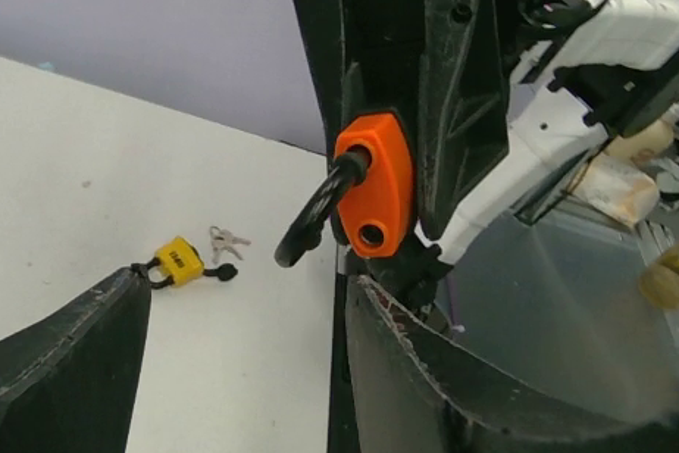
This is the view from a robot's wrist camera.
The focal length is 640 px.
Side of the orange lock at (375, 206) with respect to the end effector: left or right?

Should be right.

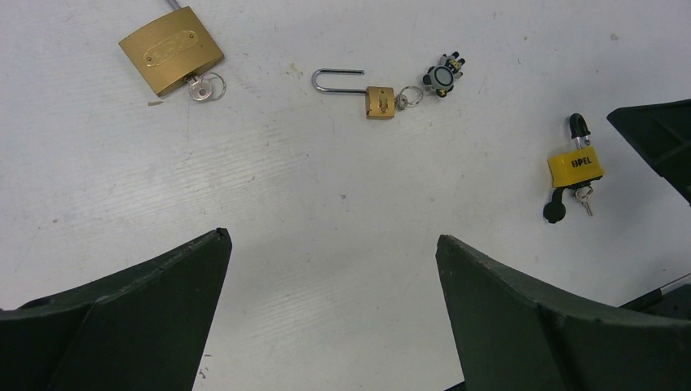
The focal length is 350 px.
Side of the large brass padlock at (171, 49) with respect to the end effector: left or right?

Should be left.

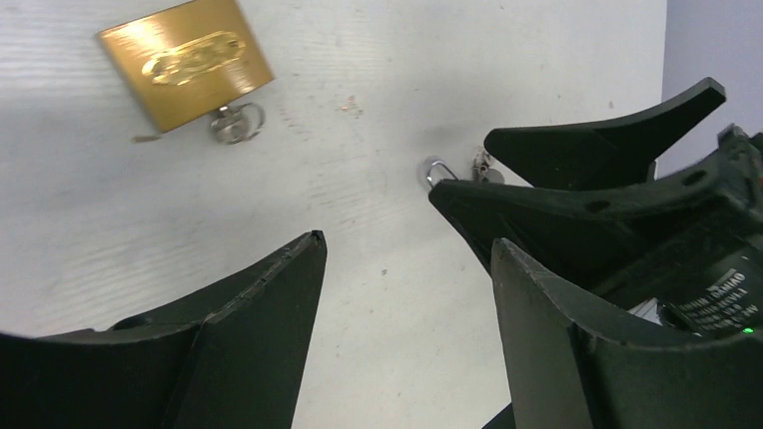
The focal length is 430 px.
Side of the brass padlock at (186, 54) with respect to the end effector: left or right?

Should be left.

